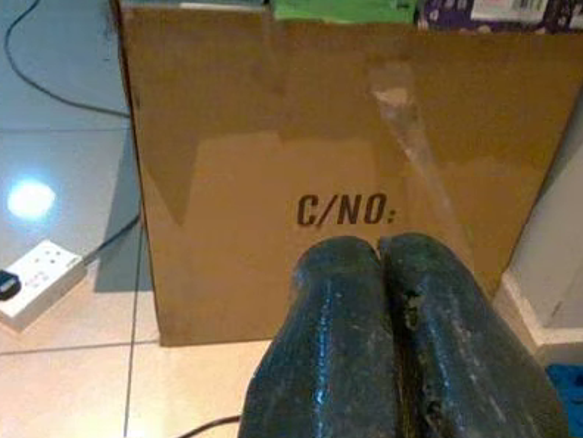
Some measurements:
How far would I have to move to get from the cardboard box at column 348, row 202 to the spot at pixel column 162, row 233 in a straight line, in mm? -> Somewhere around 228 mm.
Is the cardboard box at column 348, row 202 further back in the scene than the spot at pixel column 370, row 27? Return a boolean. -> true
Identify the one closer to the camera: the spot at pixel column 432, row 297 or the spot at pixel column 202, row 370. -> The spot at pixel column 432, row 297.
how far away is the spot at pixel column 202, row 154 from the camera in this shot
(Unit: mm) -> The spot at pixel column 202, row 154 sits about 656 mm away.
